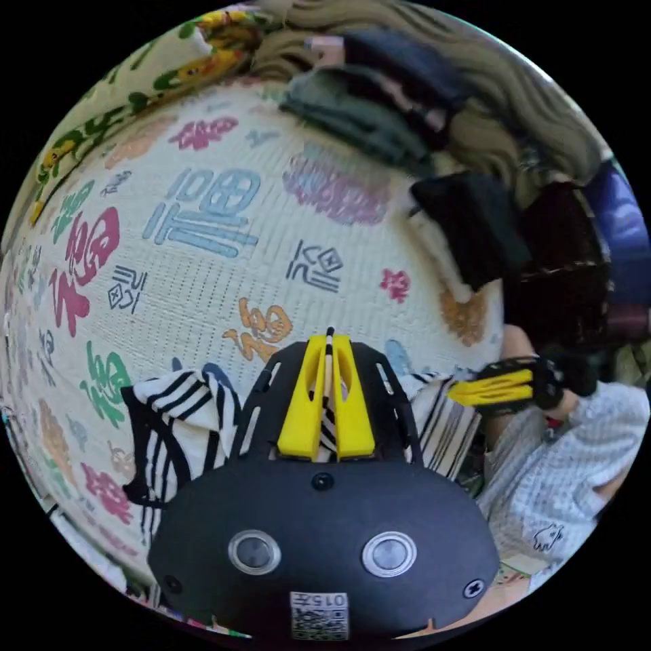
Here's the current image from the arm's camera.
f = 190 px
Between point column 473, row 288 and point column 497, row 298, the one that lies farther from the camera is point column 497, row 298.
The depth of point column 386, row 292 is 25.2 centimeters.
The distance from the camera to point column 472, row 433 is 30.6 centimeters.
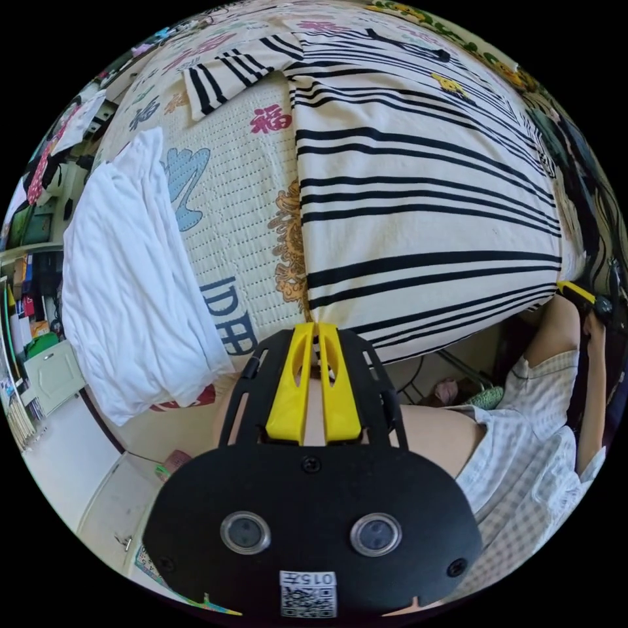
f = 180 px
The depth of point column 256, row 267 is 18.5 centimeters.
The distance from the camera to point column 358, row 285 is 19.0 centimeters.
